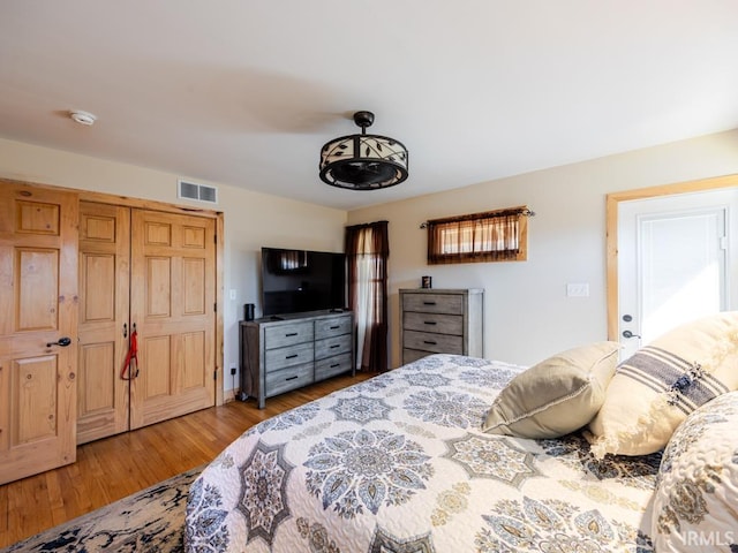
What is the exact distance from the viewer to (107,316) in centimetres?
279

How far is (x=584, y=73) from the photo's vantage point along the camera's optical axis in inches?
66.2

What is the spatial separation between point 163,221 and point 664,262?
4.47 m

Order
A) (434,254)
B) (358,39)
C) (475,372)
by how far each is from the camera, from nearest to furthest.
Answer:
(358,39), (475,372), (434,254)

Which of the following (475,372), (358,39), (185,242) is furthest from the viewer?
(185,242)

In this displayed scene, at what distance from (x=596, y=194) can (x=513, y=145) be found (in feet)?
3.15

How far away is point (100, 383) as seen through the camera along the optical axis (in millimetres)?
2750

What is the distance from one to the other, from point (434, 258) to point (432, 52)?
2.60 m

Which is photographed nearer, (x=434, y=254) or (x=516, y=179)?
(x=516, y=179)

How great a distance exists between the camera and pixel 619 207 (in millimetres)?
2752

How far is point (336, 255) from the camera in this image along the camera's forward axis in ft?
14.3

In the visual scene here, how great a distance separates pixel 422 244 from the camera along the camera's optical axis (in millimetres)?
4105

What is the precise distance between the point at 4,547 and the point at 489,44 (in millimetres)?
3434

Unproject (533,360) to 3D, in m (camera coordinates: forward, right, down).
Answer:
(3.21, 1.67, 0.85)

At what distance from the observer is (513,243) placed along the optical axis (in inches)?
131

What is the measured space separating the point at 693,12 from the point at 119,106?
2962 mm

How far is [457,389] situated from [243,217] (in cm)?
310

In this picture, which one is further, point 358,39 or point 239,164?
point 239,164

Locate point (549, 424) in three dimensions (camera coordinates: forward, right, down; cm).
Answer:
(115, 66, 54)

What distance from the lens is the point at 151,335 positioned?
3.02 meters

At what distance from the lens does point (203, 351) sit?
3373 millimetres

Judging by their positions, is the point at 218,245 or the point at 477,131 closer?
the point at 477,131

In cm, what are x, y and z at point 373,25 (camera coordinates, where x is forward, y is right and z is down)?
(137, 2, -109)
